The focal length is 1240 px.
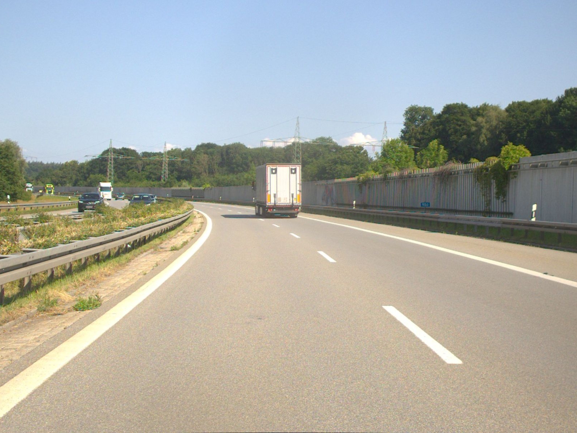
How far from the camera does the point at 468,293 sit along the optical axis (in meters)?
19.4

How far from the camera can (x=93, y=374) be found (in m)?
10.6

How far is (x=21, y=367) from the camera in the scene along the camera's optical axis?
11.1 meters

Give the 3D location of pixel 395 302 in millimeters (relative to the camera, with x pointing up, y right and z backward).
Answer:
(-1229, 1542, -17864)

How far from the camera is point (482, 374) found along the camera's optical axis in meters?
10.5

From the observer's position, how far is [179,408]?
8983 mm

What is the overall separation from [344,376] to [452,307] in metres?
6.71

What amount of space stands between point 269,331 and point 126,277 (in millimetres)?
9898

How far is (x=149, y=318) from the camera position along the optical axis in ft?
51.0

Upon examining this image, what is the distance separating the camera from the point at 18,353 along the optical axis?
1215 cm

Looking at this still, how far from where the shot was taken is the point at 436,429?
8.23m

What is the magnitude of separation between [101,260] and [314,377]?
1442cm

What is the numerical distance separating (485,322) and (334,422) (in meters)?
6.92

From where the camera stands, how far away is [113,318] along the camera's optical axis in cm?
1558

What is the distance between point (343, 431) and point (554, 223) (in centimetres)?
3183

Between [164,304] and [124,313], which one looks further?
[164,304]

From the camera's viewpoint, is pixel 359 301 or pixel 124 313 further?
pixel 359 301

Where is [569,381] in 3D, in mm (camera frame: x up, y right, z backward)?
(-1340, 2299, -10131)

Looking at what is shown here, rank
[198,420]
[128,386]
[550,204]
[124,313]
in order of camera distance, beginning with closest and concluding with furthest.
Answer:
1. [198,420]
2. [128,386]
3. [124,313]
4. [550,204]

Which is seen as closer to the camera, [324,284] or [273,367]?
[273,367]

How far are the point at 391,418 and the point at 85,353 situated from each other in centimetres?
442

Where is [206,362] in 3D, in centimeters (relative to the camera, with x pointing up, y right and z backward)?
(-134, -75, -1137)

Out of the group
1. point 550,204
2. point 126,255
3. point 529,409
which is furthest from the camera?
point 550,204
